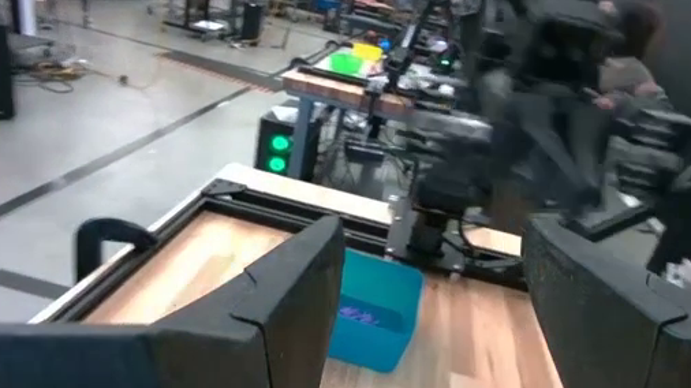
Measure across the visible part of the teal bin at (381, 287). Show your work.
Physical span ≈ 13.3 cm
Edge pixels: (367, 366), (386, 262)
Apparent span = sqrt((386 - 367)^2 + (366 - 262)^2) = 106 px
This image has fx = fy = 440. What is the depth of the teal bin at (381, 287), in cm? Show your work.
Depth = focal length * physical span / apparent span = 440 * 13.3 / 106 = 55.2 cm
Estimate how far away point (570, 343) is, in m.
0.08
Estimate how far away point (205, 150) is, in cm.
295.4
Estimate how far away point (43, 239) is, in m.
1.82
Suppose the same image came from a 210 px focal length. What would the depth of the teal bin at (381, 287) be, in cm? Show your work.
Depth = focal length * physical span / apparent span = 210 * 13.3 / 106 = 26.3 cm
